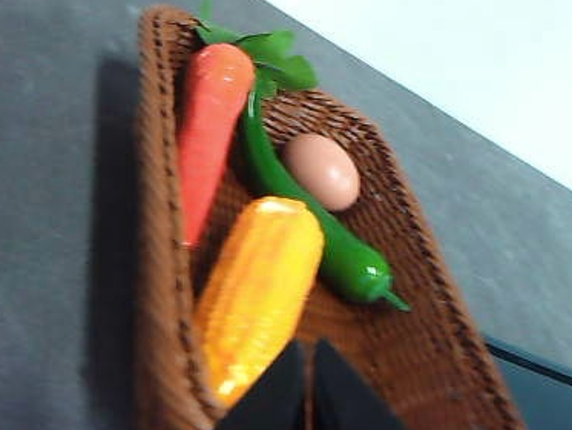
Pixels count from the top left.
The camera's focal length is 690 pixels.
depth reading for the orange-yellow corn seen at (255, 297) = 28.3 centimeters
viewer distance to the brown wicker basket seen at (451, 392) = 35.4 centimeters
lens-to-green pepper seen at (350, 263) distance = 39.0 centimeters
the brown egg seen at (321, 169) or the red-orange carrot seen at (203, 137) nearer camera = The red-orange carrot
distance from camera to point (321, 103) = 47.8 centimeters
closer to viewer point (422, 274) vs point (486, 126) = Point (422, 274)
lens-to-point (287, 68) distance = 44.1 centimeters
